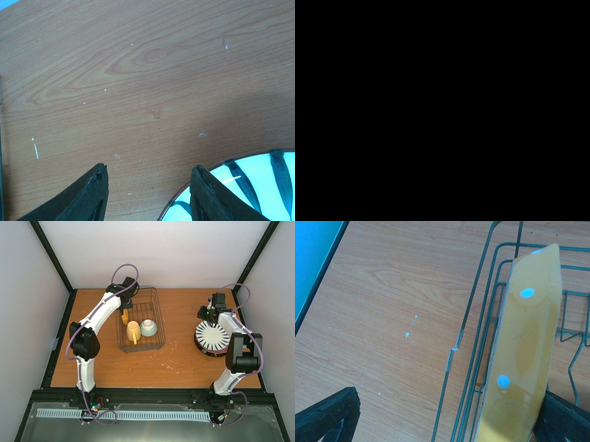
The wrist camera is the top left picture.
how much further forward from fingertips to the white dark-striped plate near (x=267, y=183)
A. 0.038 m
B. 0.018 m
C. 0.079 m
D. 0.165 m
B
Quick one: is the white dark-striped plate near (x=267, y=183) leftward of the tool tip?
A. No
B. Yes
A
